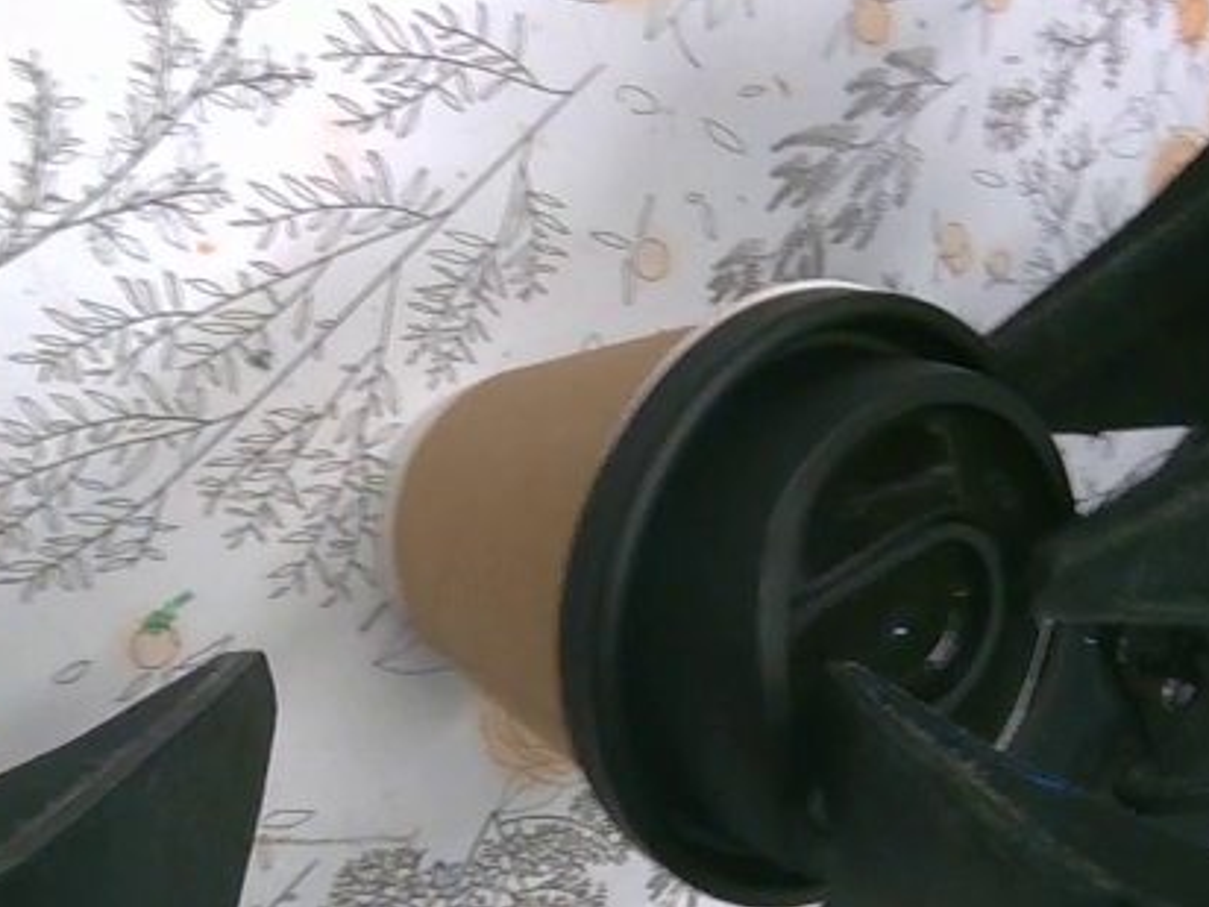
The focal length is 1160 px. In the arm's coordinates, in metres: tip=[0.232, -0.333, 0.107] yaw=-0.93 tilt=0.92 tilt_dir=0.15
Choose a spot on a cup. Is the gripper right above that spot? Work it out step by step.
Cup: at (647, 529)
Spot straight below the gripper: (538, 686)
Gap right in the picture ≈ 0.006 m
Gap up in the picture ≈ 0.022 m
Picture right, in the arm's axes = (cos(yaw), sin(yaw)) = (cos(-0.93), sin(-0.93)) = (0.598, -0.802)
Picture up, in the arm's axes = (-sin(yaw), cos(yaw)) = (0.802, 0.598)
Move = gap right × picture right + gap up × picture up = 0.006 × (0.598, -0.802) + 0.022 × (0.802, 0.598) = (0.021, 0.008) m
Target = tip + move = (0.232, -0.333) + (0.021, 0.008) = (0.253, -0.325) m
Distance to move = √(0.021² + 0.008²) = 0.022 m
Lined up (within 0.02 m)? 0.022 ≥ 0.02, so no
